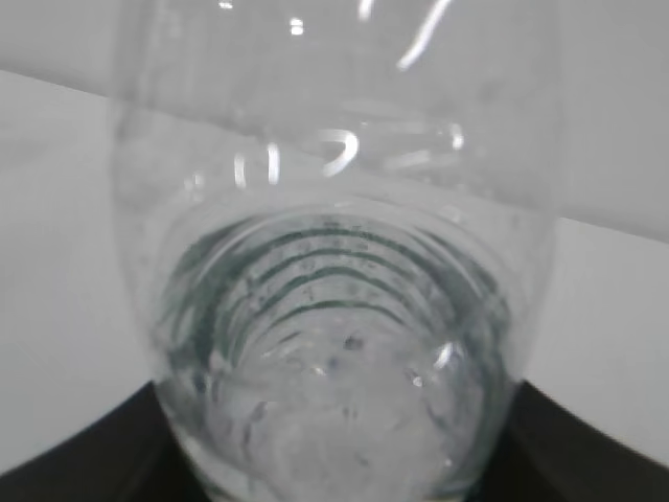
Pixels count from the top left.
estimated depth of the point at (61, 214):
36.5 cm
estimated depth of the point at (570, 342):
30.8 cm
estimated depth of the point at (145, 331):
27.8 cm
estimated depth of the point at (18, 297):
29.4 cm
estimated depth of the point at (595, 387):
28.1 cm
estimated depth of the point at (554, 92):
39.6 cm
